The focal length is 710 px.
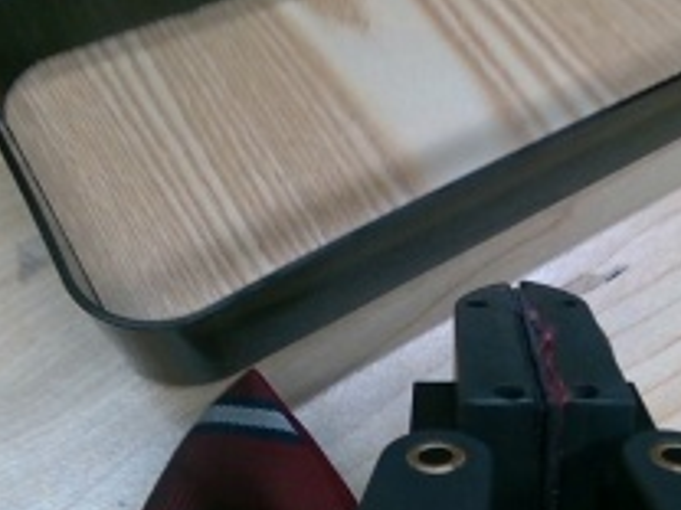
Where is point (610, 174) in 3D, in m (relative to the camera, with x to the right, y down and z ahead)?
(0.072, -0.022, 0.183)

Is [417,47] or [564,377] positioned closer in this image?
[564,377]

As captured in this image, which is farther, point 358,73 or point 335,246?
point 358,73

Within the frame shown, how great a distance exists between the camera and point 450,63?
0.193m

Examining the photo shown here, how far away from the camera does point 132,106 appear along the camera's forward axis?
0.185 m

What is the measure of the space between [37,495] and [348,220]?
0.278 feet

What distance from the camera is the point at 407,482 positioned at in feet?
0.219

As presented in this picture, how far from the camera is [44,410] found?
0.506 ft

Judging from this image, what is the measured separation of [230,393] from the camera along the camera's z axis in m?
0.151

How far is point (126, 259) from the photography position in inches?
6.40

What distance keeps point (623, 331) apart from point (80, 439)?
12.1cm

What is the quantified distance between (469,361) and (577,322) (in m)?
0.020

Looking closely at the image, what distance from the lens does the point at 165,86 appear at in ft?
0.616

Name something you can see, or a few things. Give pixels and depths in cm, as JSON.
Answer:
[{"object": "dark red striped cloth", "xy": [217, 492], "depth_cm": 12.3}, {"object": "tray", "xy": [407, 240], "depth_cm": 15.0}]

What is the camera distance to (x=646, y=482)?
0.064 meters

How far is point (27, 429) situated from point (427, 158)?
0.106 m

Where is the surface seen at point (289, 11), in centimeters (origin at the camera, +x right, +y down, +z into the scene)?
(-1.3, -6.6, 20.2)

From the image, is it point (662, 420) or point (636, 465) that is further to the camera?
point (662, 420)
